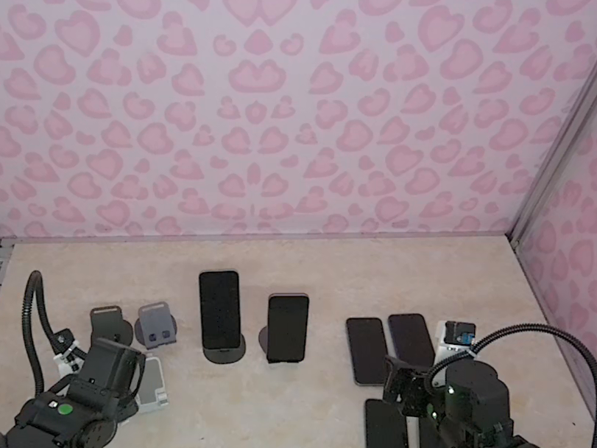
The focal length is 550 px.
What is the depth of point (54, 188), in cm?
115.0
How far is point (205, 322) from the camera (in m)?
0.980
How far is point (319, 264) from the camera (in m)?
1.189
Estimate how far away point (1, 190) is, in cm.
115.2
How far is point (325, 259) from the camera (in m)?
1.197
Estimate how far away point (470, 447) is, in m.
0.659
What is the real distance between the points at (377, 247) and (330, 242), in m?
0.103
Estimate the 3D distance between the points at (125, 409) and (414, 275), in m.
0.710
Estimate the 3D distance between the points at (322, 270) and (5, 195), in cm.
69.1
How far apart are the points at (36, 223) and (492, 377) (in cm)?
97.1
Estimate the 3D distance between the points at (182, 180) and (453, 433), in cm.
71.8
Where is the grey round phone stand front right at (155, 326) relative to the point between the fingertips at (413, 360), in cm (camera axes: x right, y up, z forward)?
-42.1, 4.0, 17.5
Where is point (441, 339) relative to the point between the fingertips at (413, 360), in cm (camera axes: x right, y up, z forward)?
0.3, 4.3, -10.4
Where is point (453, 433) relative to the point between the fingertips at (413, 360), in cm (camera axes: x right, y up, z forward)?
-1.1, -6.6, -17.6
